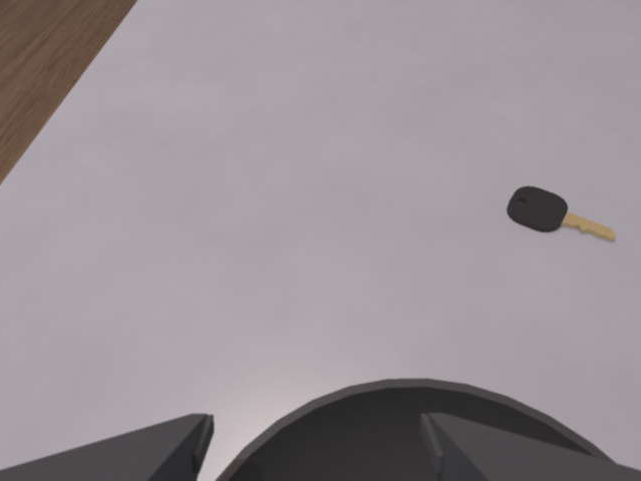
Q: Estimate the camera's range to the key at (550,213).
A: 9.7 inches
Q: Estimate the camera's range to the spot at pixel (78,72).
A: 75.6 inches
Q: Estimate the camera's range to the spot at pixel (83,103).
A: 13.2 inches
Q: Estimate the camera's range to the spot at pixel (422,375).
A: 7.8 inches
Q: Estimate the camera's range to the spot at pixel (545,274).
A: 9.0 inches
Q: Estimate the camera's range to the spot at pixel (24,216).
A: 10.5 inches
